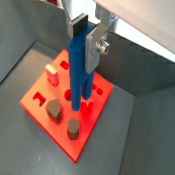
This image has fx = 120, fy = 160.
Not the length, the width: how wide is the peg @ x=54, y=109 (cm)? about 4.0 cm
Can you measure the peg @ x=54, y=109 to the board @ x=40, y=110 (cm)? about 7.5 cm
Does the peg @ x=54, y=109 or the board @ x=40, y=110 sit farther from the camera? the board
